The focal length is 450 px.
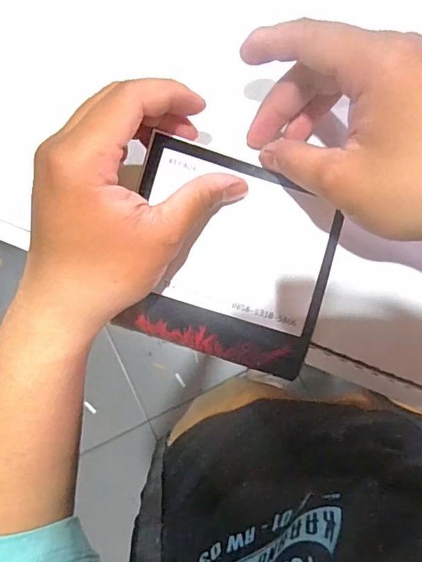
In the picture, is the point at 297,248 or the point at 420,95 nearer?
the point at 420,95

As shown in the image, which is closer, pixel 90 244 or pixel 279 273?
pixel 90 244

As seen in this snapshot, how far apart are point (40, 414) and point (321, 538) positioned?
13.8 centimetres

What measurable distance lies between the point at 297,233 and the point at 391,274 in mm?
53

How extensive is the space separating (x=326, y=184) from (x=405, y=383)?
0.359 feet

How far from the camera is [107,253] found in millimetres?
183

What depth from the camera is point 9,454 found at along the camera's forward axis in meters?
0.21

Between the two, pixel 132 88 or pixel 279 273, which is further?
pixel 279 273

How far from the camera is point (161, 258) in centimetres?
19.8

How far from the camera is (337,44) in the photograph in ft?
0.55

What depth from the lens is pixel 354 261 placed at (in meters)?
0.23

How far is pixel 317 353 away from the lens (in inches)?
8.77

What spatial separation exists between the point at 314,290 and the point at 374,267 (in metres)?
0.04

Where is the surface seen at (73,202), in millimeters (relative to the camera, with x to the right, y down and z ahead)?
(-52, -30, 174)

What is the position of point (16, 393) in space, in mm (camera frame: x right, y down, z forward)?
(-84, 49, 199)

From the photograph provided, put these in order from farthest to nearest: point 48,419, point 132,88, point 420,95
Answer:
point 48,419
point 132,88
point 420,95

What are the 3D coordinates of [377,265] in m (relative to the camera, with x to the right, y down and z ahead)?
(0.086, -0.008, 0.228)

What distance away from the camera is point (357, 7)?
1.105ft

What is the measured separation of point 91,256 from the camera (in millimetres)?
182

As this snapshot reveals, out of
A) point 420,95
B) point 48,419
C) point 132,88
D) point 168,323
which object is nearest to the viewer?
point 420,95

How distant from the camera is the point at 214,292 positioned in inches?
8.86

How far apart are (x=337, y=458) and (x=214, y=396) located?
284 millimetres

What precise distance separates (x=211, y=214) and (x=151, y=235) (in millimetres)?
43
